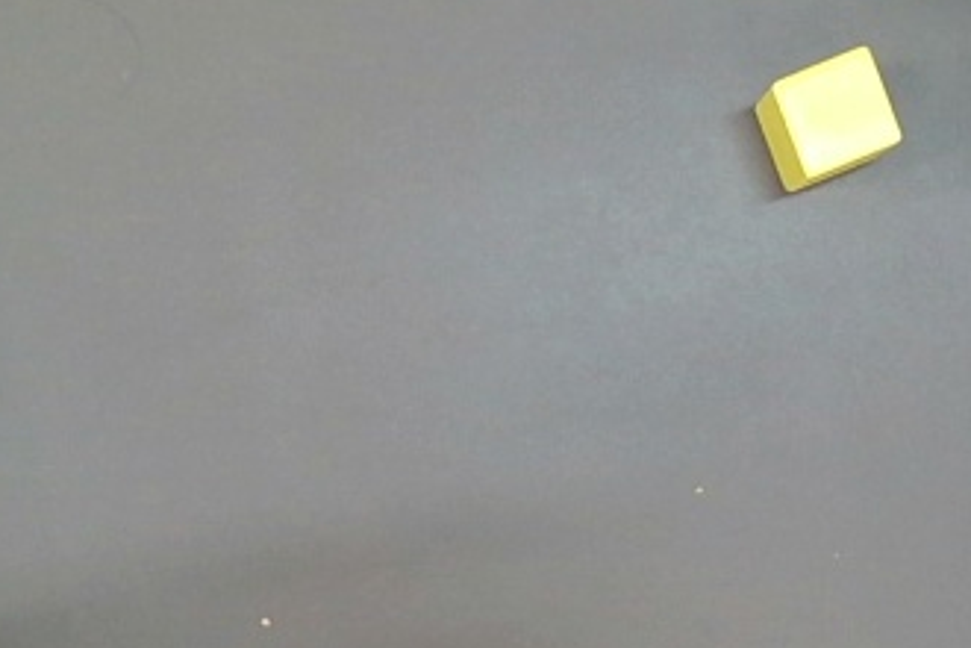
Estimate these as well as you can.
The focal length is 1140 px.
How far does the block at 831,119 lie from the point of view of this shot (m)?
Depth: 0.55 m.
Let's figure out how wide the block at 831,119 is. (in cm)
It's about 6 cm across.
